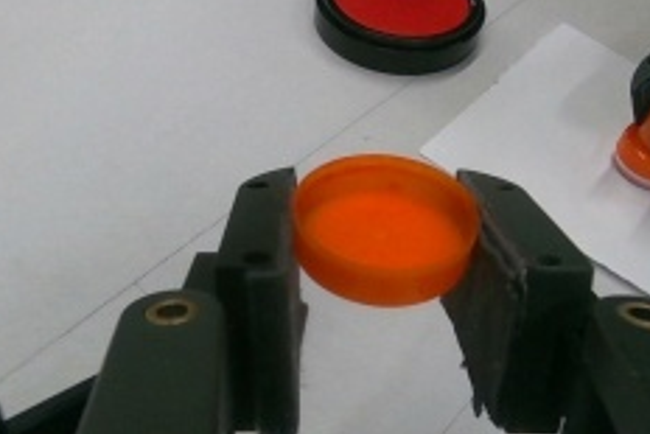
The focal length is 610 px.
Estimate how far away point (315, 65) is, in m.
0.236
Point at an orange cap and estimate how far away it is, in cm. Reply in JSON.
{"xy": [645, 161], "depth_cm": 20.5}
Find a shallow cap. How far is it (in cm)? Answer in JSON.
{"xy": [402, 7], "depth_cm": 24.1}
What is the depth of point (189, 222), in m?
0.189
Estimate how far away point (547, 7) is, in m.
0.271
